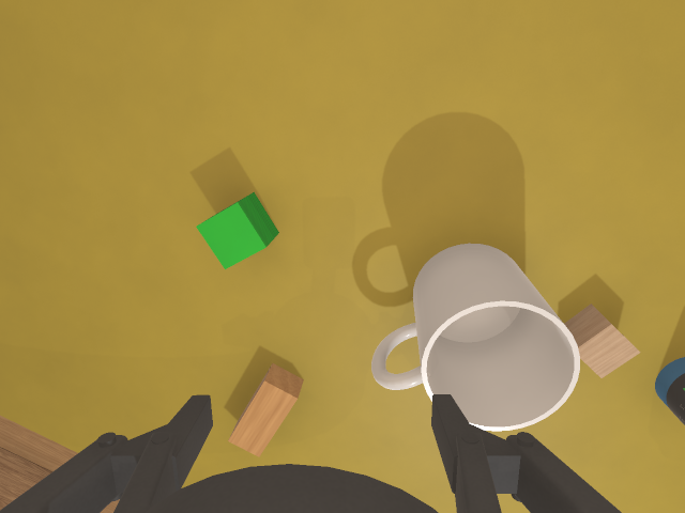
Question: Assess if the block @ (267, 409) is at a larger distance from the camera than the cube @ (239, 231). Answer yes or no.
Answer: Yes.

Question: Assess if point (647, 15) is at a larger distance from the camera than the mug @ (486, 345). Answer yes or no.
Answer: No.

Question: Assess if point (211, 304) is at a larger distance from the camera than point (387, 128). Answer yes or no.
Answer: Yes.

